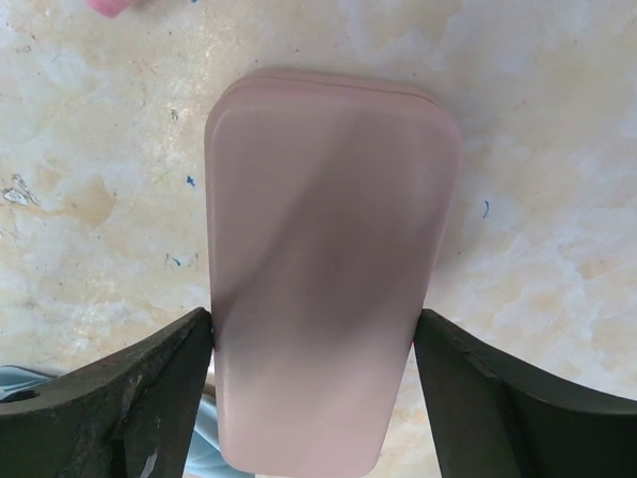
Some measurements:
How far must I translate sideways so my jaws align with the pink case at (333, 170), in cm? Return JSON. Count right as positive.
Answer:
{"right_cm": 0.6}
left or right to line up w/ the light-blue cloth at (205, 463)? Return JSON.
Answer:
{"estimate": "left"}
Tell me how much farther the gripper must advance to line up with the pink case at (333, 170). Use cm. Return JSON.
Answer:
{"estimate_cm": 1.1}
